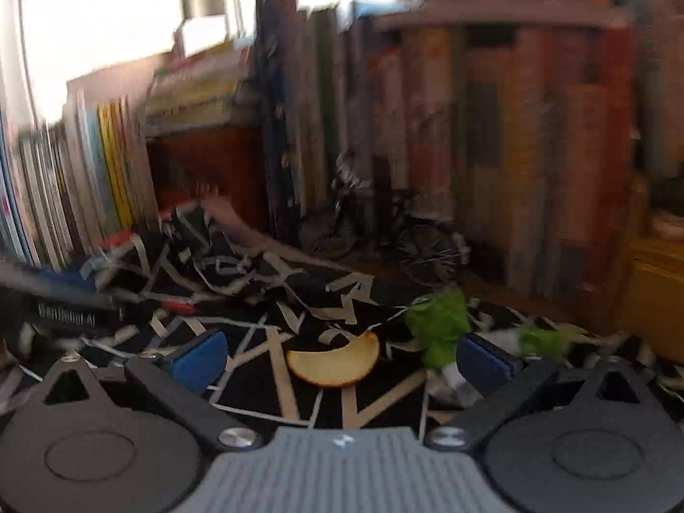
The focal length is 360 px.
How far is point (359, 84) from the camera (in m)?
0.330
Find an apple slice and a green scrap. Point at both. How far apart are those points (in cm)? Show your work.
Apple slice: pixel (335, 362), depth ≈ 24.7 cm
Green scrap: pixel (439, 325), depth ≈ 23.0 cm
Offset across the image ≈ 7.5 cm
Depth offset = 24.7 - 23.0 = 1.7 cm
Distance = sqrt(offset across the image^2 + depth offset^2) = sqrt(7.5^2 + 1.7^2) = 7.7 cm
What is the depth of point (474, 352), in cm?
10.7
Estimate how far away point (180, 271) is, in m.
0.381
